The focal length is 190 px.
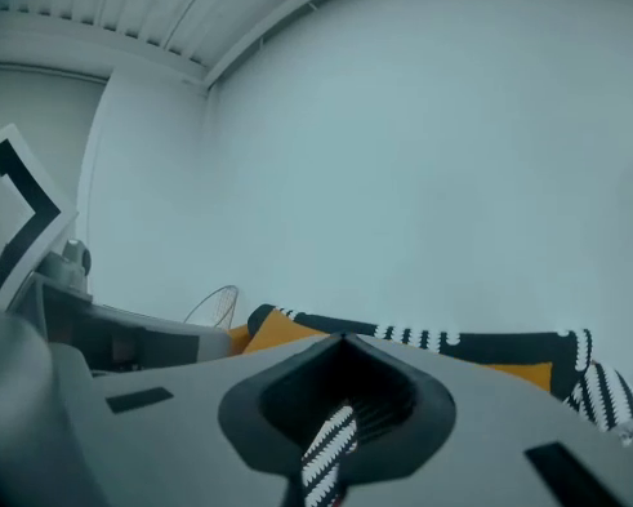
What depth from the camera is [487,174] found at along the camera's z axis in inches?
17.59

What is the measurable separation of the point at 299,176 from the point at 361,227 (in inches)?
16.87

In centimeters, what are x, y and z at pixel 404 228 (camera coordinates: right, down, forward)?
(30.9, -8.5, 63.9)

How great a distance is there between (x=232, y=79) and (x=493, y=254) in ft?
7.636

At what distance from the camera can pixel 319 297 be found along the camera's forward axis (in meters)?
0.889

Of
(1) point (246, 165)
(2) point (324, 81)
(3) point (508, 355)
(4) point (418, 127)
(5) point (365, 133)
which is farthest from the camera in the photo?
(1) point (246, 165)

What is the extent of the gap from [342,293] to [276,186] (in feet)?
2.179

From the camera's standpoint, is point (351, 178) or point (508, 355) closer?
point (508, 355)

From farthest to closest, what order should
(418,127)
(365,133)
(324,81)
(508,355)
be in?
(324,81) > (365,133) > (418,127) > (508,355)

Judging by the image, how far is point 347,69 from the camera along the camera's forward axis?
72.5 centimetres

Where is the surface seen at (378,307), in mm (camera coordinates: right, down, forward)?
(234, 213, 716)

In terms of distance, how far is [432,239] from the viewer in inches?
22.84

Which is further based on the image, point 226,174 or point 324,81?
point 226,174

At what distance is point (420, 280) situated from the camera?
612 millimetres

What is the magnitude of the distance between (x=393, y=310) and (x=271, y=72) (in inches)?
65.29

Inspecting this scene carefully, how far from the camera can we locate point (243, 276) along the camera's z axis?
125.8 centimetres

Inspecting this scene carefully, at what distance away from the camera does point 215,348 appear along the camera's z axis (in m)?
0.135

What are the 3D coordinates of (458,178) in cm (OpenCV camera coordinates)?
(46.2, -24.5, 50.9)

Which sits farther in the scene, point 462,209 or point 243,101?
point 243,101

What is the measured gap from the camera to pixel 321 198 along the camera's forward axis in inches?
33.67

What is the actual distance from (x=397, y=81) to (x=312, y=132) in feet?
1.512

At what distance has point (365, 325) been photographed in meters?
0.730

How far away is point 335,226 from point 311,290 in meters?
0.324
